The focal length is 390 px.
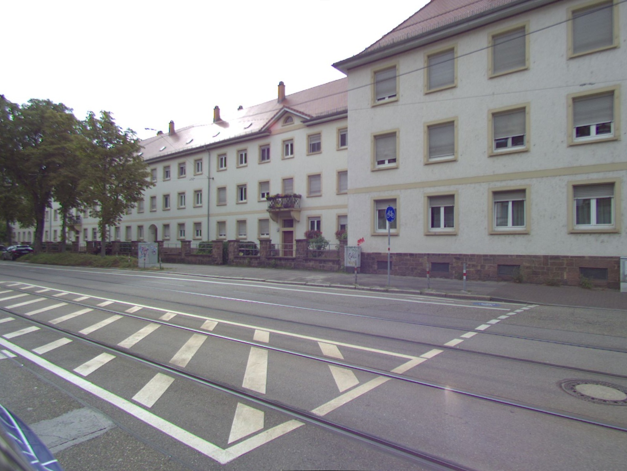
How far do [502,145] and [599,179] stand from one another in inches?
207

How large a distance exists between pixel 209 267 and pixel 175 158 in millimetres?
17744

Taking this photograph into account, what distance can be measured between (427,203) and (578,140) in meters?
5.81

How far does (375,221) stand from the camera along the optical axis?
18491mm

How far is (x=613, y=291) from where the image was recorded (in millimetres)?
12470

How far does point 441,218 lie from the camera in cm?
1679

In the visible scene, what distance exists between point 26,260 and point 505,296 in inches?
1566

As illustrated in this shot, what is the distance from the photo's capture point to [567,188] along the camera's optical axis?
1346 centimetres

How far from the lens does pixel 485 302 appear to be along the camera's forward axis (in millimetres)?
11923

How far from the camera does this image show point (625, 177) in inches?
489

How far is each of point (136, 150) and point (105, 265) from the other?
8.34 metres

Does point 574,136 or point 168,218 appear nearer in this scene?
point 574,136

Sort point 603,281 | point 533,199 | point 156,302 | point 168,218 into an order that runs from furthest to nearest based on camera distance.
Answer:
point 168,218 → point 533,199 → point 603,281 → point 156,302

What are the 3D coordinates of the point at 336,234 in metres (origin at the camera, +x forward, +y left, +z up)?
(27.04, -1.62, 0.06)

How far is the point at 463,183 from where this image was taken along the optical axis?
1576 centimetres

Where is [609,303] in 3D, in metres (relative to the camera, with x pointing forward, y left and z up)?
(10.83, -8.44, -1.88)

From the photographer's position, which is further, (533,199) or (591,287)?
(533,199)

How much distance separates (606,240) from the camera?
12.7 m

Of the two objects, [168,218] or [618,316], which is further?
[168,218]

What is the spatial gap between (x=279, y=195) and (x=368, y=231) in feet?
44.5

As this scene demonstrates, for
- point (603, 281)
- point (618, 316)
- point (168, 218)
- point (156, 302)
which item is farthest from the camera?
point (168, 218)

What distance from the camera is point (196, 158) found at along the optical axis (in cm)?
3788

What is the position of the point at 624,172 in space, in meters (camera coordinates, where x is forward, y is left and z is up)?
(12.44, -10.19, 2.00)
